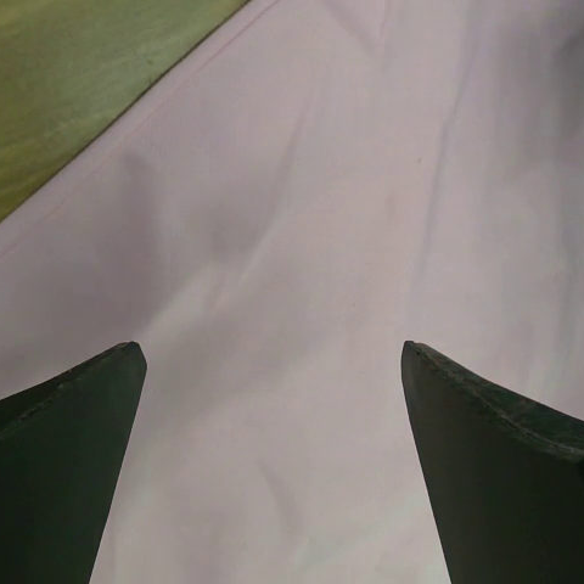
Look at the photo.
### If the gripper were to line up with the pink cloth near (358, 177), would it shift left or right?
Right

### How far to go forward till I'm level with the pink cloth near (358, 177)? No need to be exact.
About 11cm

